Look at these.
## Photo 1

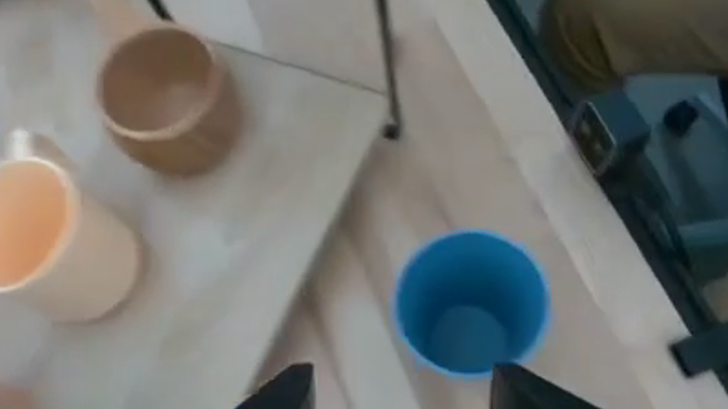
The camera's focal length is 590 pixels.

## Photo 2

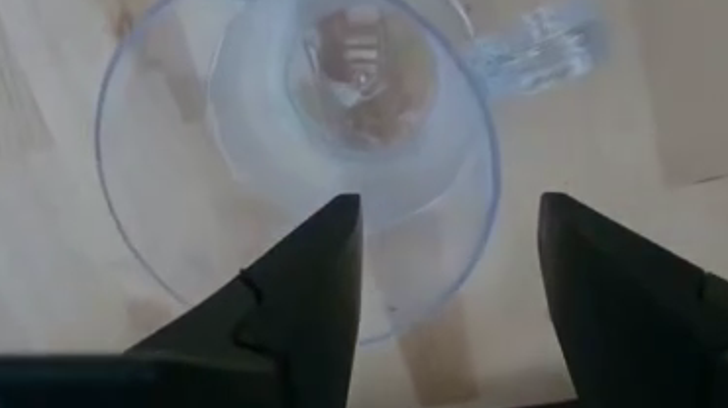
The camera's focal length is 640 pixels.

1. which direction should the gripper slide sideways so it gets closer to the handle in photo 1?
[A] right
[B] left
B
